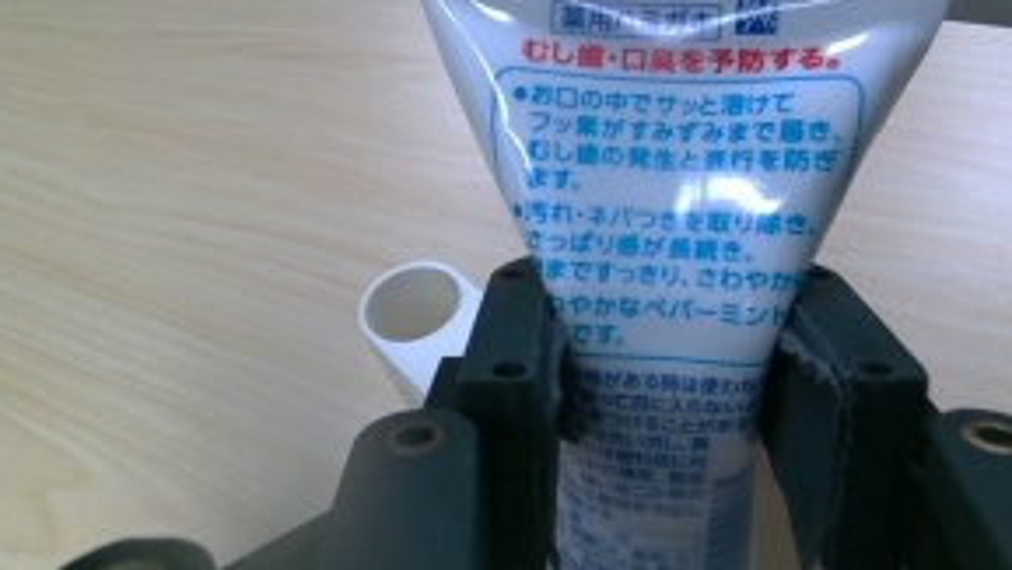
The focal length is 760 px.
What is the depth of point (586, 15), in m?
0.087
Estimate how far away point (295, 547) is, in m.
0.066
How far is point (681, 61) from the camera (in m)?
0.086
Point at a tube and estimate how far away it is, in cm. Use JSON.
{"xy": [681, 61], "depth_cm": 8.6}
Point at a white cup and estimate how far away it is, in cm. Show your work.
Position in the image: (418, 305)
Edges: (382, 359), (457, 271)
Apparent span = √((457 - 382)² + (359 - 271)²) = 116 px
Actual span ≈ 2.4 cm
Depth = focal length × actual span / apparent span = 760 × 2.4 / 116 = 15.7 cm
